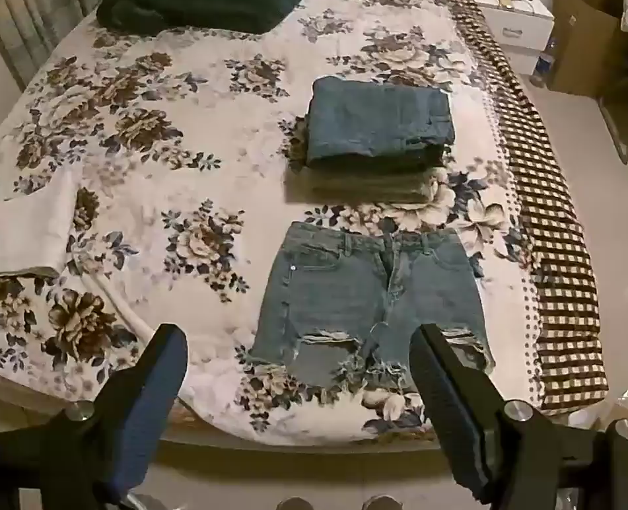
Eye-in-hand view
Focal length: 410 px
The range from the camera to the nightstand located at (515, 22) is 1573 millimetres.
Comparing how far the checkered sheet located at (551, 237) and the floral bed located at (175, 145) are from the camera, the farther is the floral bed.
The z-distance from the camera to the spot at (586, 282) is 787 millimetres.
